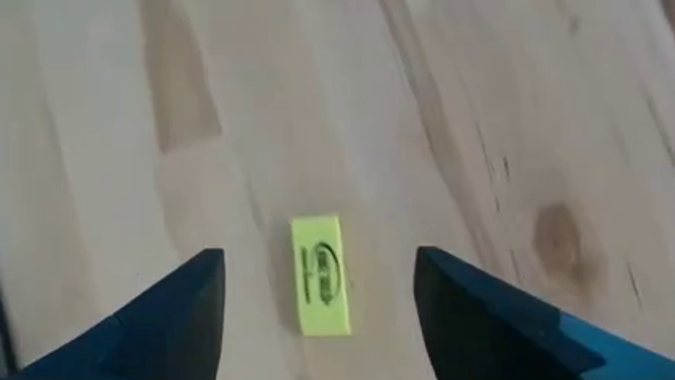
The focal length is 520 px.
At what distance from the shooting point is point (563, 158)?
0.212 m

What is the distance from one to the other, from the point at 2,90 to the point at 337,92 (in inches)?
6.74

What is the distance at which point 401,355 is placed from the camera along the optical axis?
0.215 m

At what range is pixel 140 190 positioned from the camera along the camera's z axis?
0.233 m

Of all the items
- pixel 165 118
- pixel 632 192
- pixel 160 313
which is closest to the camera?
pixel 160 313

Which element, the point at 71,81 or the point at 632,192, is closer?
the point at 632,192

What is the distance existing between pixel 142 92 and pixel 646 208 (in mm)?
214

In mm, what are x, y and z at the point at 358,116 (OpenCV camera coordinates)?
(8, -31, 223)

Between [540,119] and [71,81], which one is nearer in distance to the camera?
[540,119]

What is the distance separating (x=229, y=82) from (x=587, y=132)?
14.7 centimetres

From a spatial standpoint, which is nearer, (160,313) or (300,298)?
(160,313)

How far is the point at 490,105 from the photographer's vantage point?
0.217 meters

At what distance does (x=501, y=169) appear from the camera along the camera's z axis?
215 millimetres

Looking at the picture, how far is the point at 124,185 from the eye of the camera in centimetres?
23.4

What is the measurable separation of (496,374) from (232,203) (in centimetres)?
16.5

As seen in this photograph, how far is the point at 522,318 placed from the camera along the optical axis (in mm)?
78

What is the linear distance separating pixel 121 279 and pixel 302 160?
0.100m

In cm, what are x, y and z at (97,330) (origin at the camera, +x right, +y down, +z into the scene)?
(-3.1, 1.9, 6.6)

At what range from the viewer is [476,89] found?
0.218 m

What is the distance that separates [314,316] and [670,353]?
0.428 ft

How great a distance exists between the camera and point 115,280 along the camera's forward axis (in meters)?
0.232

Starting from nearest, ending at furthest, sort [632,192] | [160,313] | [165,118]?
[160,313] → [632,192] → [165,118]

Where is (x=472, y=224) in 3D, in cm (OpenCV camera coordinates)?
(5.3, 1.4, 21.5)
